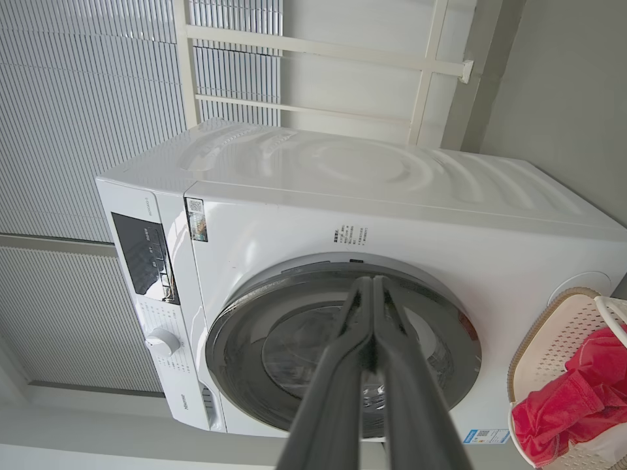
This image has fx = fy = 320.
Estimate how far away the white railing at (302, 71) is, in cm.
108.8
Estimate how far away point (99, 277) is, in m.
1.609
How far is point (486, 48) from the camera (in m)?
0.979
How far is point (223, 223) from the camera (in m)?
0.448
